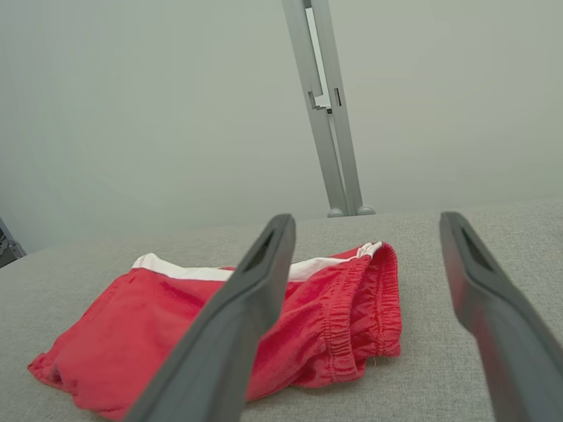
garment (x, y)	(140, 322)
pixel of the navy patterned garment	Not visible.
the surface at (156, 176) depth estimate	94.2 cm.
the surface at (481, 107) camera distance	61.8 cm.
